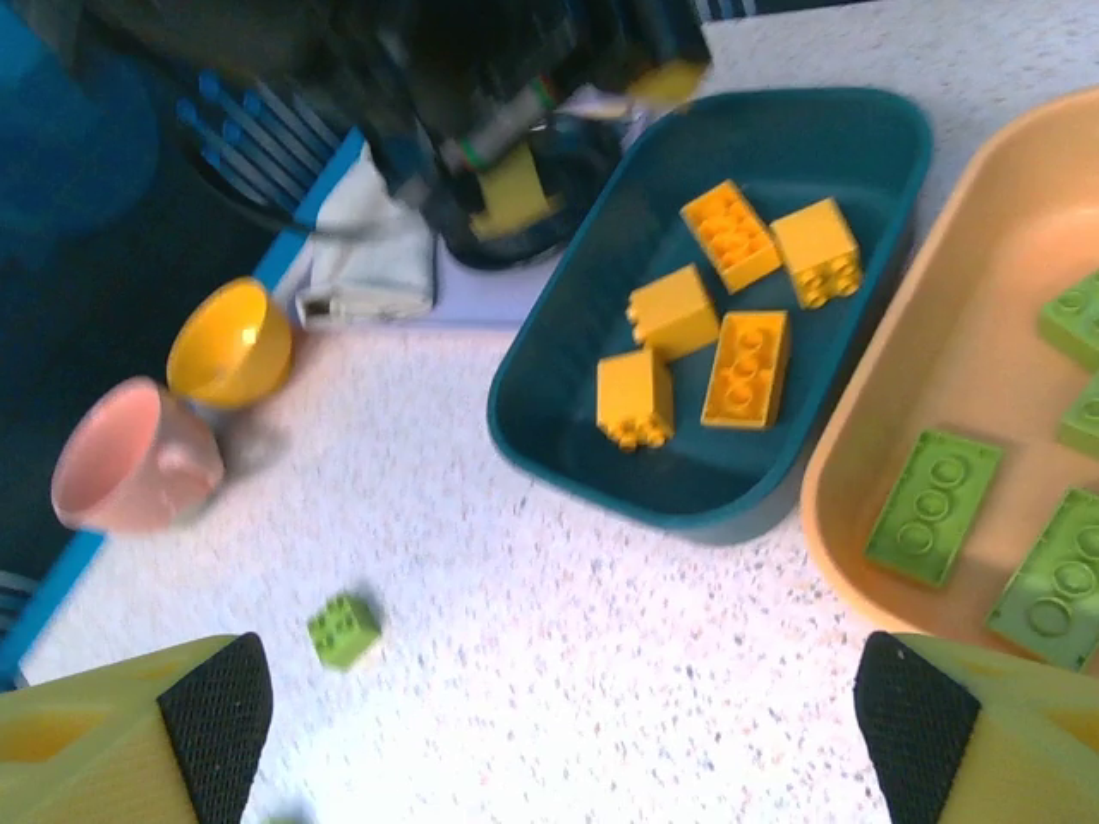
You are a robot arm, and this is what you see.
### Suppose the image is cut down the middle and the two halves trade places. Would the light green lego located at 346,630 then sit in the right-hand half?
Yes.

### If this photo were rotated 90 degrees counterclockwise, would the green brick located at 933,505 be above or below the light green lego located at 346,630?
Above.

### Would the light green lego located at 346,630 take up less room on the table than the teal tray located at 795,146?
Yes.

